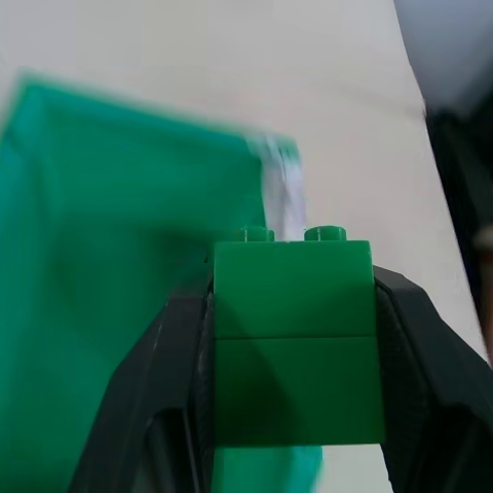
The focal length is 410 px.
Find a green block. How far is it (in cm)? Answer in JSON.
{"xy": [286, 390], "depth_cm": 7.7}
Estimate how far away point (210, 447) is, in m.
0.071
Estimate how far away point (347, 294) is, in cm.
8.1
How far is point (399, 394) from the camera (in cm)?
6.8
